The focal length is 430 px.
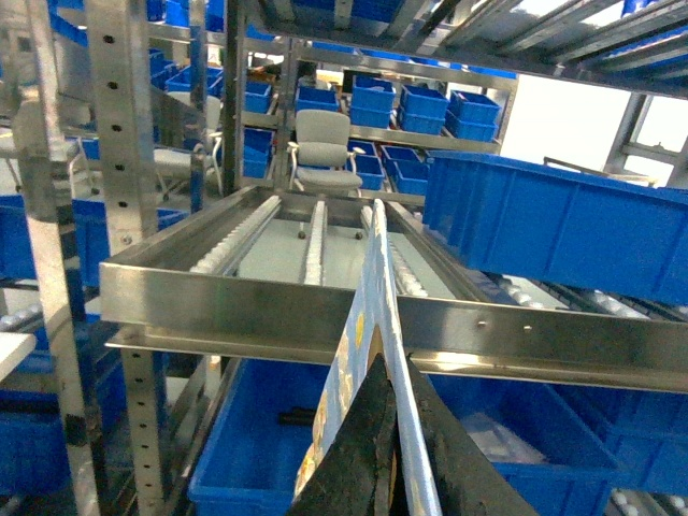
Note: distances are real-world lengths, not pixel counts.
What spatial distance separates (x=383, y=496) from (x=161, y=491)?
93.0 cm

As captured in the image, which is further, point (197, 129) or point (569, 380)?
point (197, 129)

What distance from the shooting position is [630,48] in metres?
1.141

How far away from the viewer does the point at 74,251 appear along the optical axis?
60.6cm

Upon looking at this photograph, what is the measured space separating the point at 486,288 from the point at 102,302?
0.483 metres

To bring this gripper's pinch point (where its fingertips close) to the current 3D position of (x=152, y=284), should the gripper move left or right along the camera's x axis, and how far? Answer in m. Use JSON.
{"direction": "left", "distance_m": 0.237}

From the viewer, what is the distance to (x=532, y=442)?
45.60 inches

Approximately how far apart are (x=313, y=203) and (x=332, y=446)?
135.6 cm

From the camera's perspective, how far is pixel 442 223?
83.3 centimetres

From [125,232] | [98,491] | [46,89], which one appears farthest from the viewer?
[98,491]

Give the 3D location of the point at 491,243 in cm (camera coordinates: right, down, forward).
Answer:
(21.3, -3.9, 66.0)

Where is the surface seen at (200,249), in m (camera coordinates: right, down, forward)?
(-0.264, -0.033, 0.751)

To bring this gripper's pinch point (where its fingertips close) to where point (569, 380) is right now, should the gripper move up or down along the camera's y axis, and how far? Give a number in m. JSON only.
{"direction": "down", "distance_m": 0.124}

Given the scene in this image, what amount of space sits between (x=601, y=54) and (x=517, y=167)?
857mm

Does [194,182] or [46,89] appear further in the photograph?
[194,182]

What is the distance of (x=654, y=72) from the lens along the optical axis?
1.249 metres

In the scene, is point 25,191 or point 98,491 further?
point 98,491

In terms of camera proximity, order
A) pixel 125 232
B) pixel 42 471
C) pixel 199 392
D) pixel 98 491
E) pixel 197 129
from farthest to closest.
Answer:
pixel 199 392 → pixel 197 129 → pixel 42 471 → pixel 98 491 → pixel 125 232

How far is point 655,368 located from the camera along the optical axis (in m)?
0.574

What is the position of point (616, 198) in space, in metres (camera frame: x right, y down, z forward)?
(0.400, -0.108, 0.650)

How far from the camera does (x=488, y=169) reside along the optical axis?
0.633 m

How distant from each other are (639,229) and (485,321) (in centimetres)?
34.0

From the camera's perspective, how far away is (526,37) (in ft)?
3.475

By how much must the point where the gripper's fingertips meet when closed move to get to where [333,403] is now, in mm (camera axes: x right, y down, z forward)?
(-16, 26, 57)

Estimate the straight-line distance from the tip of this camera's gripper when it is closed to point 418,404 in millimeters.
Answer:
23

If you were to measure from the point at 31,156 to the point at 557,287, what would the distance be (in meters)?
0.792

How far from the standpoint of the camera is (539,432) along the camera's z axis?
113.6 centimetres
